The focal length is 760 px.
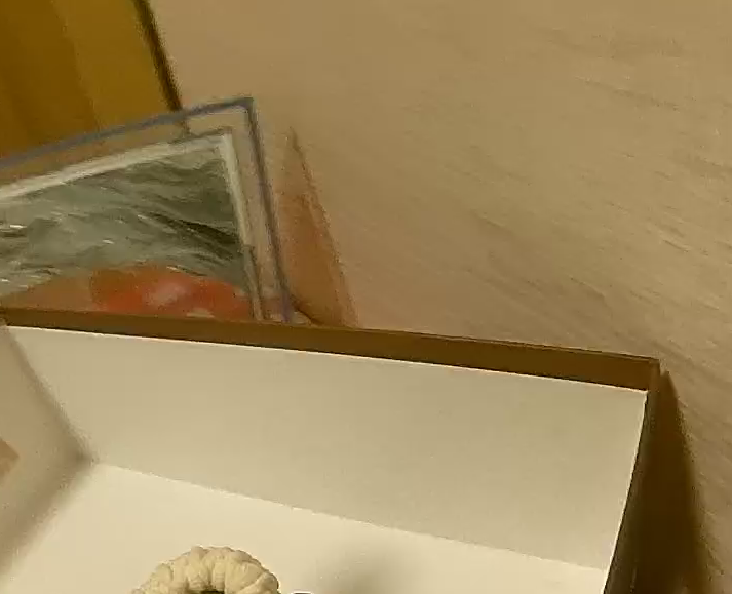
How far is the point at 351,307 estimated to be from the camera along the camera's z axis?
471mm

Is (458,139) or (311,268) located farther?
(311,268)

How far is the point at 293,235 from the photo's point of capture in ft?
1.58

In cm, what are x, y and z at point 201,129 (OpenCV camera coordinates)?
(-8.8, -9.4, 41.3)

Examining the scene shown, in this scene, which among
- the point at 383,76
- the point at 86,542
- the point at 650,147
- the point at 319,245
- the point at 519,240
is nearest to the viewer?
the point at 650,147

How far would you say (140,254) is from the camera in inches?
17.08

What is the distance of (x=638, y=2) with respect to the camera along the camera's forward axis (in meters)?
0.19

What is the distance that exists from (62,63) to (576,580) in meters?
0.49

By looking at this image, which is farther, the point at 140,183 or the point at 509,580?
the point at 140,183

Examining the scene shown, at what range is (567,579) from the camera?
0.992 ft

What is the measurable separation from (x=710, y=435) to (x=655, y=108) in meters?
0.11

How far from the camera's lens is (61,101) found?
538mm

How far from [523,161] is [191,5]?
30.1cm

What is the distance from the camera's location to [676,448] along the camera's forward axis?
251 mm

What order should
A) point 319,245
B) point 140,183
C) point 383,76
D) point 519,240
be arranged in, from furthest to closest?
point 319,245 → point 140,183 → point 383,76 → point 519,240

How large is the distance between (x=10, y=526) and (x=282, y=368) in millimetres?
206

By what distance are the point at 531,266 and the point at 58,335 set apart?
234mm

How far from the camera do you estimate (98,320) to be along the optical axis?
0.35 m

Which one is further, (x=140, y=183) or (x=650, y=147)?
(x=140, y=183)

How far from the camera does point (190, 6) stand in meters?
0.48

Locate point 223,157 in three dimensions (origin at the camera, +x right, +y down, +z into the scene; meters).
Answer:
(-0.076, -0.078, 0.415)

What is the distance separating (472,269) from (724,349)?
13.4cm

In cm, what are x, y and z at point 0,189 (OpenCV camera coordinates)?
(-22.1, -7.3, 43.6)
